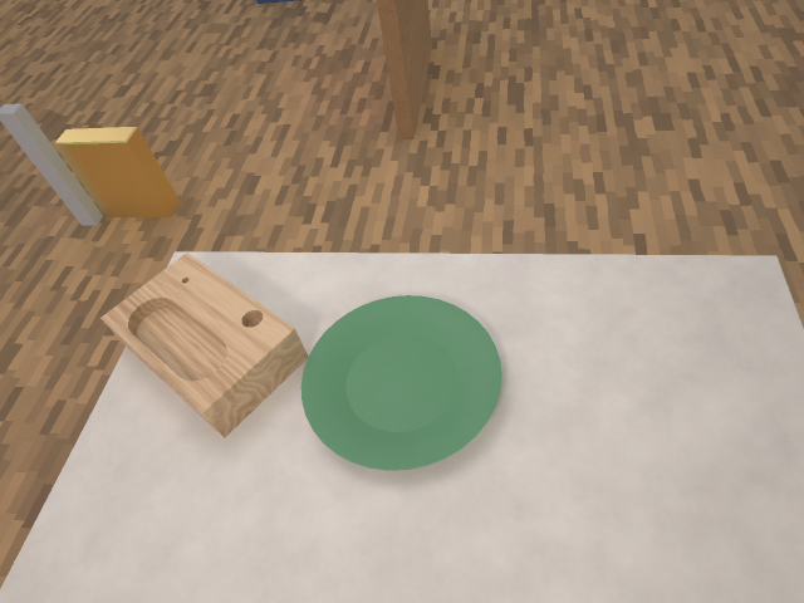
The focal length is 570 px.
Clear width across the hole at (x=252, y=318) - 0.022 m
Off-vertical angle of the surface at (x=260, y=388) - 0 deg
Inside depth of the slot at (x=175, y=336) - 0.018 m
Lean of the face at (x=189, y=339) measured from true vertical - 90 deg
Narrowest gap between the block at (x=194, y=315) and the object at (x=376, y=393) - 0.009 m
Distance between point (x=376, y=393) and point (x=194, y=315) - 0.206 m
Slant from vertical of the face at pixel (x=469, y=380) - 69 deg
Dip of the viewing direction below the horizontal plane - 50 deg
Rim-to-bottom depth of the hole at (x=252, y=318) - 0.014 m
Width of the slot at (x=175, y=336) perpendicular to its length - 0.052 m
